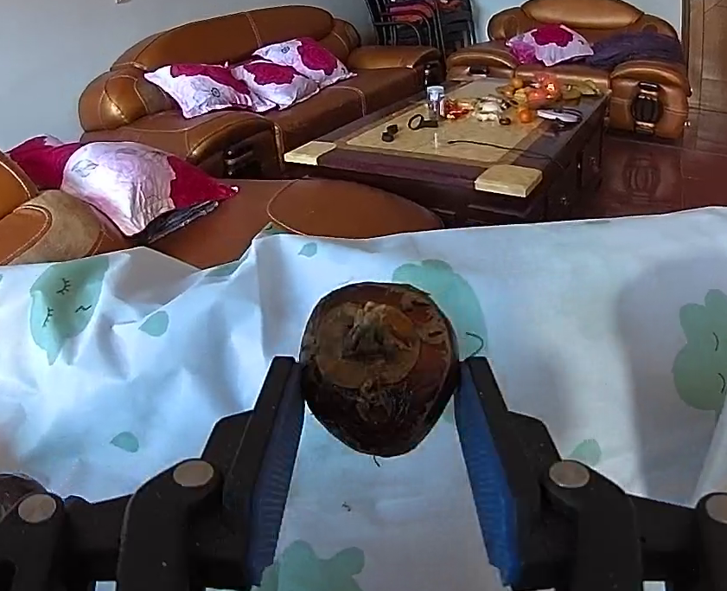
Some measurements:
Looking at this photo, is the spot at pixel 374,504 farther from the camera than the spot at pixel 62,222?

nope

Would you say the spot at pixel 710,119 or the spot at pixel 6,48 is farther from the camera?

the spot at pixel 710,119

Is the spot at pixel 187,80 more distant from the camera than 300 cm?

nope

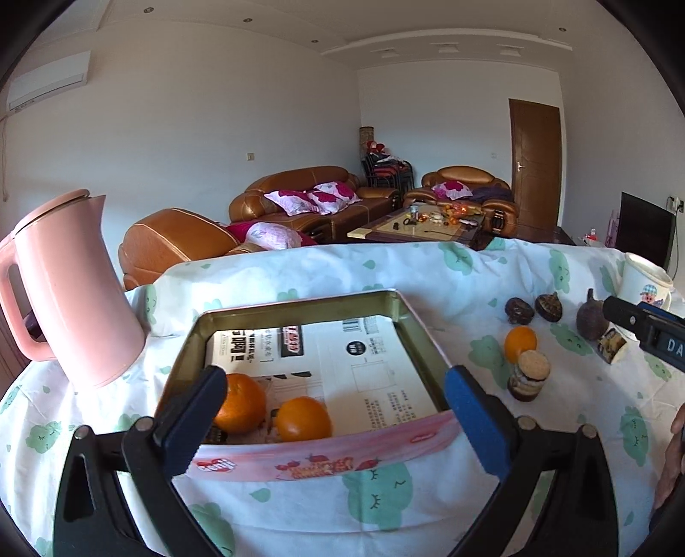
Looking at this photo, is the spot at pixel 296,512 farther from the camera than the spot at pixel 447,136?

nope

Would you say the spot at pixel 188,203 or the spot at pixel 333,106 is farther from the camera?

the spot at pixel 333,106

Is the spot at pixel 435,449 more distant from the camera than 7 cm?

yep

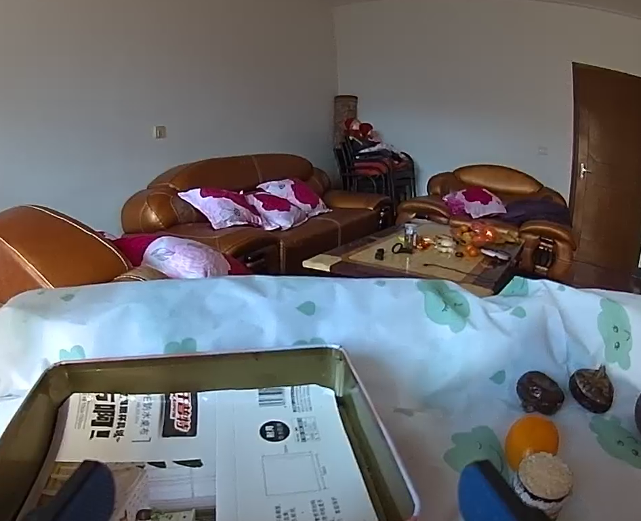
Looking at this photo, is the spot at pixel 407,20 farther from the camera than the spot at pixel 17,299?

yep

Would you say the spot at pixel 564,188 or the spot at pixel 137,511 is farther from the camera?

the spot at pixel 564,188

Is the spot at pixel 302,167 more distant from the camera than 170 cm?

yep

